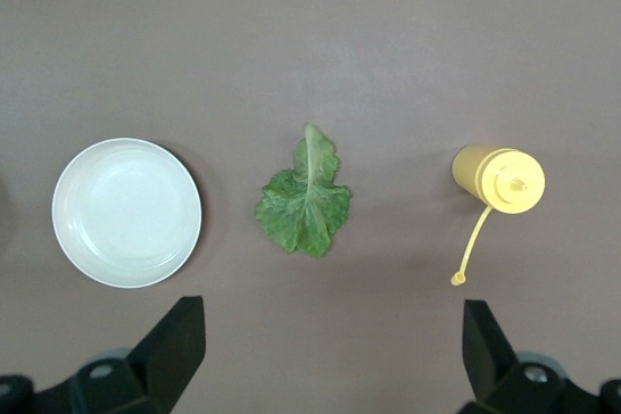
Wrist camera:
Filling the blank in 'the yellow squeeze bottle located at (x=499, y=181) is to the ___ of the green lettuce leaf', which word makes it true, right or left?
right
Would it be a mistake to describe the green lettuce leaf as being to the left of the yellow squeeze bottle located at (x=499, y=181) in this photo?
no
